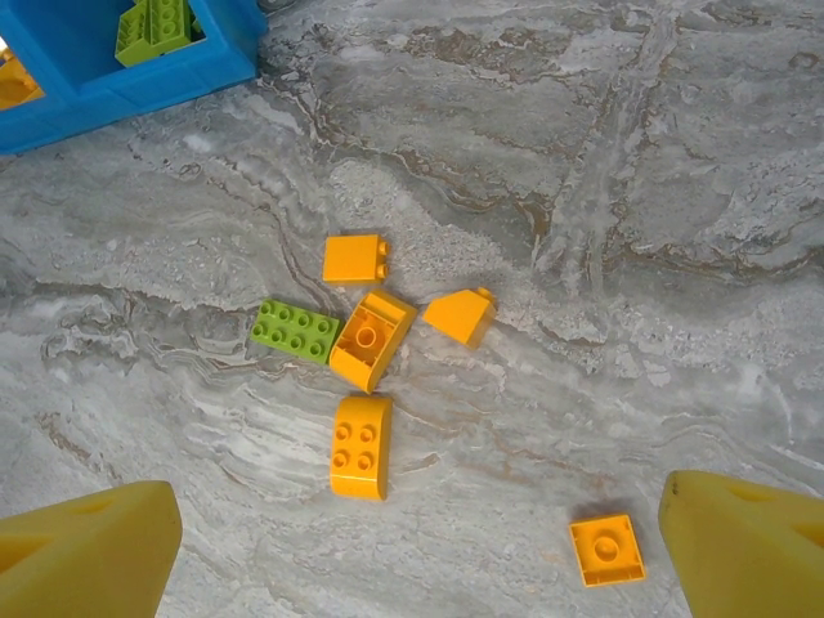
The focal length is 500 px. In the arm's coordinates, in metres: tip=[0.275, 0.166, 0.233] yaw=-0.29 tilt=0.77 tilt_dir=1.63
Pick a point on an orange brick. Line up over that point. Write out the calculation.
Orange brick: pixel (371, 337)
Going straight down, the gripper lands at: (534, 462)
Gap right in the image ≈ -0.096 m
Gap up in the image ≈ 0.079 m
Image right, in the arm's axes = (cos(yaw), sin(yaw)) = (cos(-0.29), sin(-0.29)) = (0.958, -0.286)
Image up, in the arm's axes = (-sin(yaw), cos(yaw)) = (0.286, 0.958)
Move = gap right · image right + gap up · image up = -0.096 · (0.958, -0.286) + 0.079 · (0.286, 0.958) = (-0.069, 0.103) m
New position = tip + move = (0.275, 0.166) + (-0.069, 0.103) = (0.206, 0.269) m
Distance to move = √((-0.069)² + 0.103²) = 0.124 m
Lined up to begin with (within 0.02 m)? 0.124 ≥ 0.02, so no
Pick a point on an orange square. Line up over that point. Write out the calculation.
Orange square: pixel (605, 550)
Going straight down, the gripper lands at: (534, 462)
Gap right in the image ≈ 0.035 m
Gap up in the image ≈ -0.045 m
Image right, in the arm's axes = (cos(yaw), sin(yaw)) = (cos(-0.29), sin(-0.29)) = (0.958, -0.286)
Image up, in the arm's axes = (-sin(yaw), cos(yaw)) = (0.286, 0.958)
Move = gap right · image right + gap up · image up = 0.035 · (0.958, -0.286) + (-0.045) · (0.286, 0.958) = (0.021, -0.053) m
New position = tip + move = (0.275, 0.166) + (0.021, -0.053) = (0.296, 0.113) m
Distance to move = √(0.021² + (-0.053)²) = 0.057 m
Lined up to begin with (within 0.02 m)? 0.057 ≥ 0.02, so no
